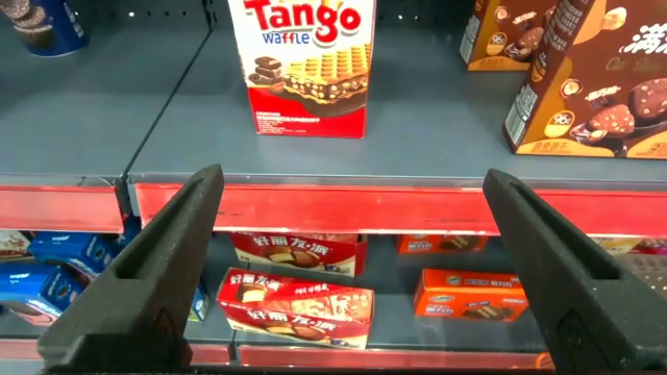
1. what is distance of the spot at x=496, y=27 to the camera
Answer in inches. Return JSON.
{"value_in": 14.9}
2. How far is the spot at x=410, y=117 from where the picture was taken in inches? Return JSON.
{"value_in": 14.0}
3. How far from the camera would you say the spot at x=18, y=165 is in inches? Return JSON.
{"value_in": 11.8}
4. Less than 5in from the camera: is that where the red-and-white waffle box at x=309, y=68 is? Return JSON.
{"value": false}
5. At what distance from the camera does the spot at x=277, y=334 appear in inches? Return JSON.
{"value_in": 23.6}
